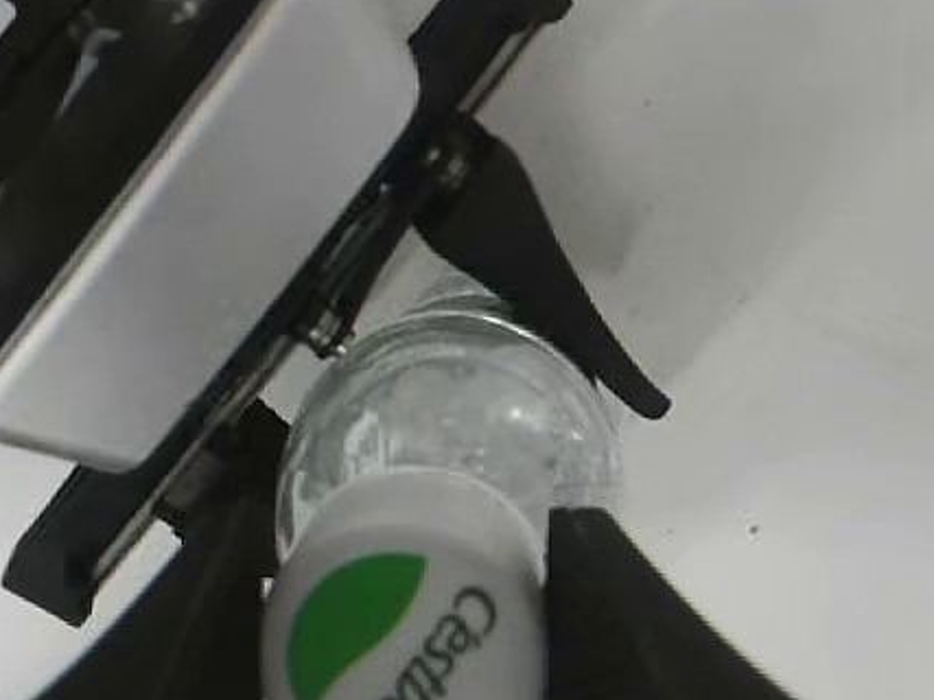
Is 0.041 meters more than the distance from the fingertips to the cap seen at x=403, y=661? yes
